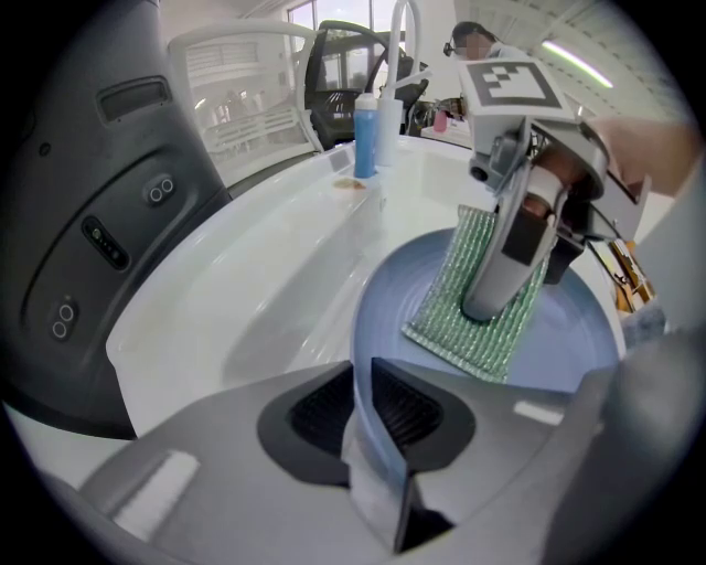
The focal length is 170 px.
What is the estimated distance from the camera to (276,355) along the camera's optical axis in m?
0.118

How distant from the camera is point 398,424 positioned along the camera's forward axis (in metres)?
0.075

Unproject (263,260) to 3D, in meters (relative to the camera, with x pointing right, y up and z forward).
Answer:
(-0.077, 0.017, 0.129)

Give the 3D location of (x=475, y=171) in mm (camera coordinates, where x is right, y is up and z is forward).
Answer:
(104, 95, 109)

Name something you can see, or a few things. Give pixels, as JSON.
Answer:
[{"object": "plate", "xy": [573, 342]}]

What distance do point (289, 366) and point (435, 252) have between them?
0.179m

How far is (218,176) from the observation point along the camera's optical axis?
28.2cm

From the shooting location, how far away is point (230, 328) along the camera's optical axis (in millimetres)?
95

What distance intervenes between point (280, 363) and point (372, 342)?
0.077m

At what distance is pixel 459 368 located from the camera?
11.6 centimetres

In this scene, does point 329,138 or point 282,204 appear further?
point 329,138

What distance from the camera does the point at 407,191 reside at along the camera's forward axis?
1.106ft

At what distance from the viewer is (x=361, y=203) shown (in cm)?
18.6

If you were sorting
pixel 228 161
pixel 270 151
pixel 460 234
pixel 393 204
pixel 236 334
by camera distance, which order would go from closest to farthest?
1. pixel 236 334
2. pixel 460 234
3. pixel 393 204
4. pixel 228 161
5. pixel 270 151

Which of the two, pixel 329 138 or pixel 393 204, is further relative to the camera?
pixel 329 138

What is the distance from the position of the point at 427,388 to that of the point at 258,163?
0.649 meters

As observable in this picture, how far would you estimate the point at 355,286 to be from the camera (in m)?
0.192

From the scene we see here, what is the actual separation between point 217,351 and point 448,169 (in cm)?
53.1
